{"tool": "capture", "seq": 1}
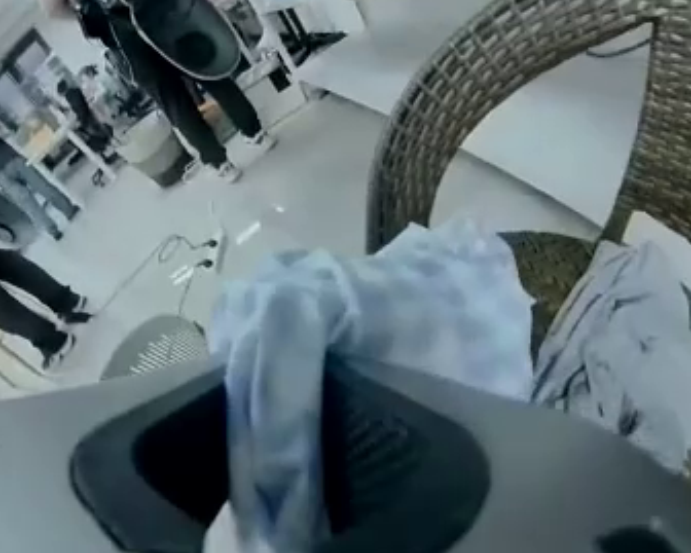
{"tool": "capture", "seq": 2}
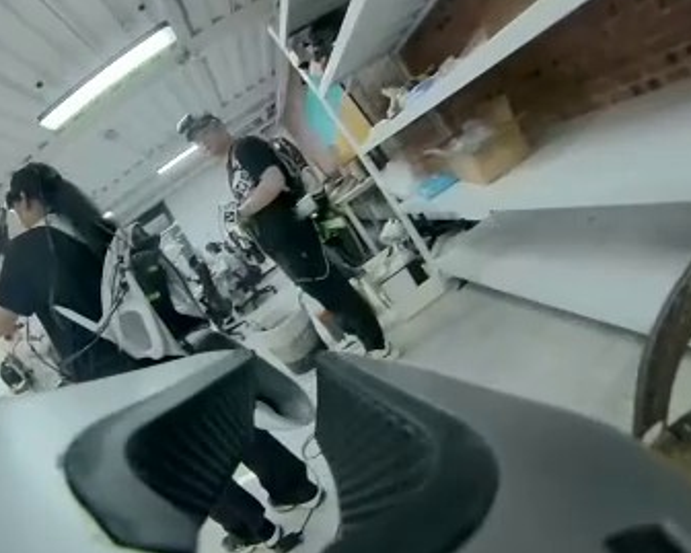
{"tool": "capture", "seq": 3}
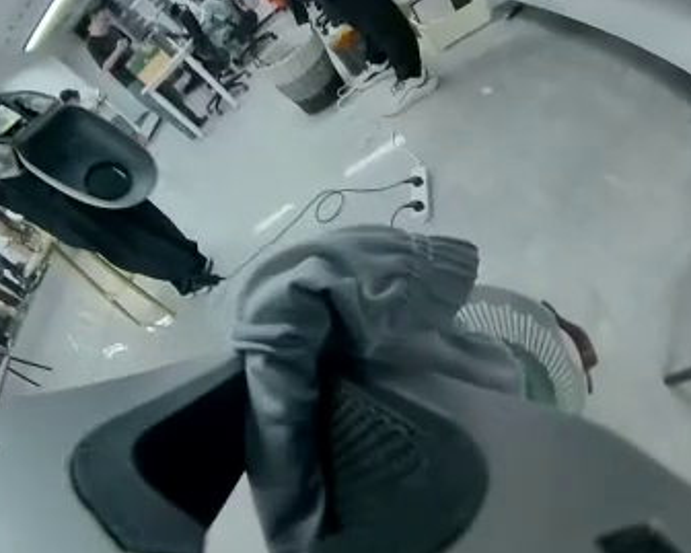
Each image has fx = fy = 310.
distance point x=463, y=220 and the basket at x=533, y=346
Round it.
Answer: Measured point to point, point x=463, y=220 and the basket at x=533, y=346 are 49 centimeters apart.
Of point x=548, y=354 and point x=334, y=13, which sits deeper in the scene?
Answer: Of point x=548, y=354 and point x=334, y=13, the one with the larger depth is point x=334, y=13.
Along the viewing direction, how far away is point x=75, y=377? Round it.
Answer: The z-distance from the camera to point x=75, y=377 is 174 centimeters.
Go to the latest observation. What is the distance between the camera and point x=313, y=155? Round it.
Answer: In camera coordinates, point x=313, y=155 has a depth of 146 centimeters.
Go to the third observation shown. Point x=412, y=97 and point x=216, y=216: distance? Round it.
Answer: The vector from point x=412, y=97 to point x=216, y=216 has a length of 125 centimeters.
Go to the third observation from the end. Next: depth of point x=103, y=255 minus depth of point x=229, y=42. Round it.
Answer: Taking point x=229, y=42 as the reference, point x=103, y=255 is farther away by 75 centimeters.
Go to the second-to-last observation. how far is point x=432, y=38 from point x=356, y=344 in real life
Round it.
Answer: Straight-line distance, point x=356, y=344 to point x=432, y=38: 188 centimeters.
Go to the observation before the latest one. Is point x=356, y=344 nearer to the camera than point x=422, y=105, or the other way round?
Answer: Measured from the camera, the closer of point x=422, y=105 and point x=356, y=344 is point x=422, y=105.
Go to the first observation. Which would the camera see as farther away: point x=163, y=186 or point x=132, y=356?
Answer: In terms of distance to the camera, between point x=163, y=186 and point x=132, y=356 the larger belongs to point x=163, y=186.
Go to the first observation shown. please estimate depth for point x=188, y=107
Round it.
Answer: Point x=188, y=107 is at a depth of 112 centimeters.
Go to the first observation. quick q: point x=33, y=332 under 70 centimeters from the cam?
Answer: no
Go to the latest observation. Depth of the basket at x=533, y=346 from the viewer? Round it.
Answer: The z-distance from the camera to the basket at x=533, y=346 is 50 centimeters.
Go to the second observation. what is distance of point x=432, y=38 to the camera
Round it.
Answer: The scene depth at point x=432, y=38 is 144 centimeters.
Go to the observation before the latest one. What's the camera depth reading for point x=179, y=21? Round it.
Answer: Point x=179, y=21 appears at a camera distance of 187 centimeters.
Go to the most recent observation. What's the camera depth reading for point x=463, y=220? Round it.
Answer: The z-distance from the camera to point x=463, y=220 is 90 centimeters.
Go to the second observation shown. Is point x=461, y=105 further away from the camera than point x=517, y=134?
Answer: yes
